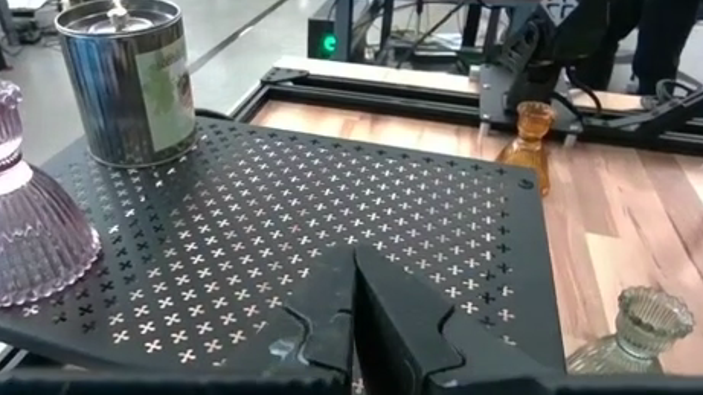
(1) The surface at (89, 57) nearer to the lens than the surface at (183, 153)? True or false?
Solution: True.
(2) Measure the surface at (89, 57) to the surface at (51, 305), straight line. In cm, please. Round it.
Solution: 14 cm.
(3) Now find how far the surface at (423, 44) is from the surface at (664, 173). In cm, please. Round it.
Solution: 207 cm.
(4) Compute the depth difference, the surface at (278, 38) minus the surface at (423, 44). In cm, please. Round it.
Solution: 76 cm.
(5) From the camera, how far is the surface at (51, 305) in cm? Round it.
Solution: 21 cm.
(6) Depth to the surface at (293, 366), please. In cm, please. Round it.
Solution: 6 cm.
